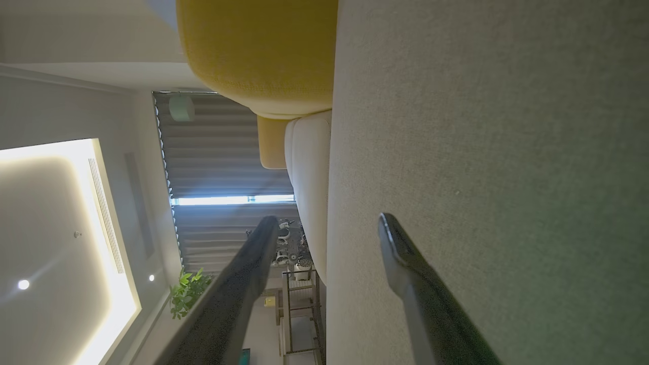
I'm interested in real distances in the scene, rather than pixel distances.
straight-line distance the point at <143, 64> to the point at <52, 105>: 4.1 feet
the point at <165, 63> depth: 5.3 feet
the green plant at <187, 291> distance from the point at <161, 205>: 4.4 feet
